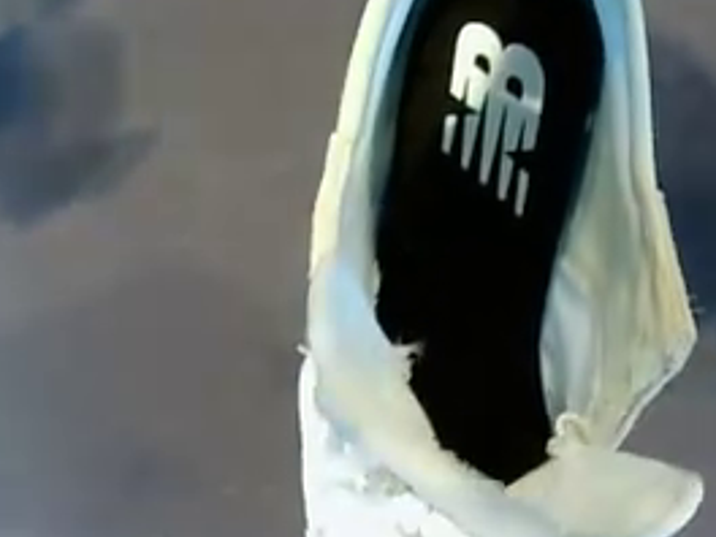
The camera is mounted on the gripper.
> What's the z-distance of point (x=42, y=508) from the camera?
Approx. 260 millimeters.
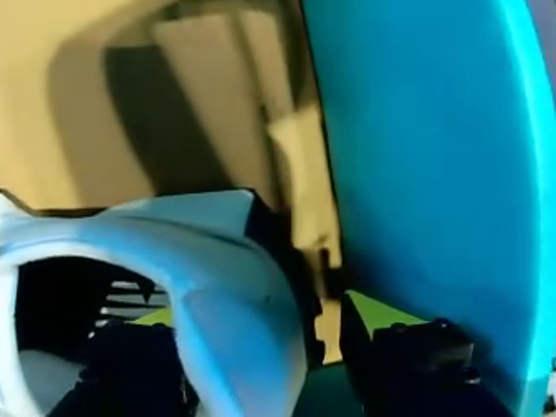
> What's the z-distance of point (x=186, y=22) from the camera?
Approx. 165 millimeters.
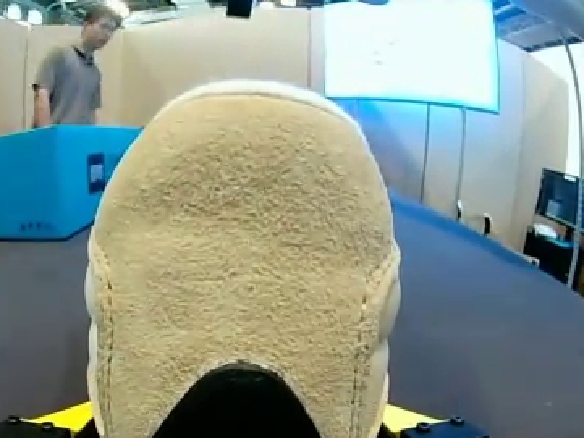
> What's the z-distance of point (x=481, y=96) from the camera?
Approx. 1480 millimeters.
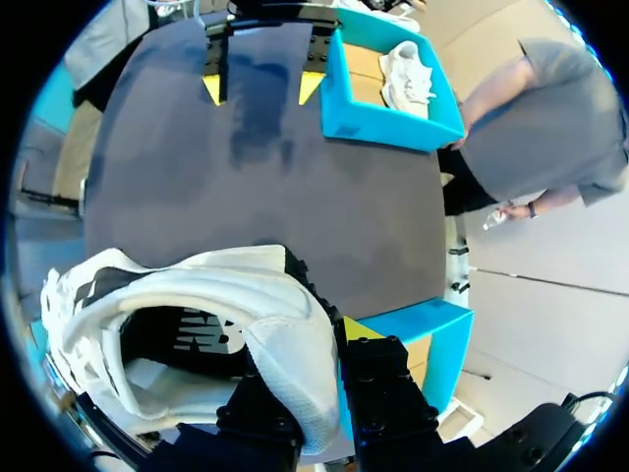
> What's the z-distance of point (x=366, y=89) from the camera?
Approx. 422 millimeters.
